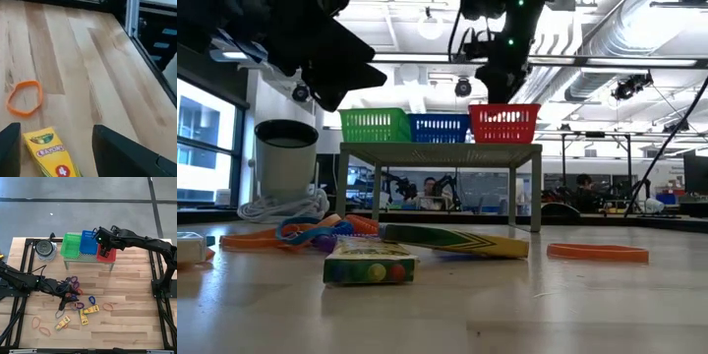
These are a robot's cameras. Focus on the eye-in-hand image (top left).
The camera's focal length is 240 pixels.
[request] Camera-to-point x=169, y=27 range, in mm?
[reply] 731
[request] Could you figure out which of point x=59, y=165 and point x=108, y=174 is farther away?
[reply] point x=59, y=165
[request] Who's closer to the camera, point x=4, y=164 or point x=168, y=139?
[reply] point x=4, y=164
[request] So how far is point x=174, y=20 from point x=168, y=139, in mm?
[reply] 452
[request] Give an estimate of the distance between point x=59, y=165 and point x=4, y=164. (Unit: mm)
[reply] 191
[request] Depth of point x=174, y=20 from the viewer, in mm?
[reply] 722
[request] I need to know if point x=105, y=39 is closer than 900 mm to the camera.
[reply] Yes
